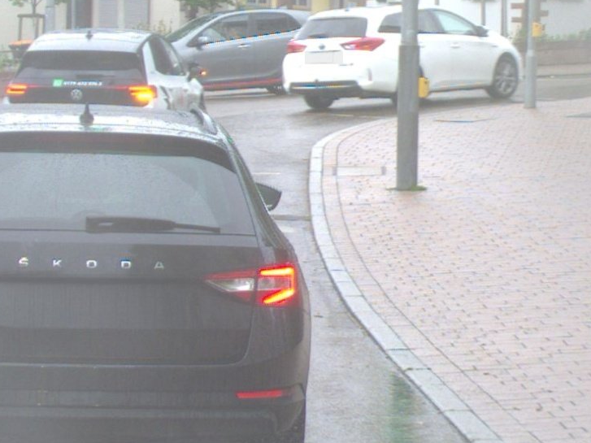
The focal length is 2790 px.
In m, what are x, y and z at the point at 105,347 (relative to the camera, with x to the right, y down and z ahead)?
(-0.67, 0.44, 9.79)

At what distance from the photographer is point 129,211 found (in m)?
9.88

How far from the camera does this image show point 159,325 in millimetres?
9792

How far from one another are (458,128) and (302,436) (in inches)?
988

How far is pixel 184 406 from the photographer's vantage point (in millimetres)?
9779

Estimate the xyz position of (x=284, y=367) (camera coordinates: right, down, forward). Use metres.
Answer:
(-0.04, 0.51, 9.87)

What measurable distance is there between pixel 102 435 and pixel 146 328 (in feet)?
1.33

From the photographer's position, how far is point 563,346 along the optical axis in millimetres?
16362

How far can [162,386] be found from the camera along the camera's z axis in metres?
9.80

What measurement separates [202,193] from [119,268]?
15.7 inches

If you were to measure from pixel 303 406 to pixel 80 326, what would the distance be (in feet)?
2.76

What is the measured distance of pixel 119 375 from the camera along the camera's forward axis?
32.0 feet

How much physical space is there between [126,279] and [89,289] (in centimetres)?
14

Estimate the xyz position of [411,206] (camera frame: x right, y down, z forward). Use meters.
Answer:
(1.12, -0.15, 26.95)

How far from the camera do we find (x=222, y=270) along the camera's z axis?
9.79 metres

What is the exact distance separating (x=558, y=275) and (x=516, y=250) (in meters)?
1.92

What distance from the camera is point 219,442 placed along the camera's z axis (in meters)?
9.85

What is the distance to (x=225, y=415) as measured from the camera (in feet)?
32.2
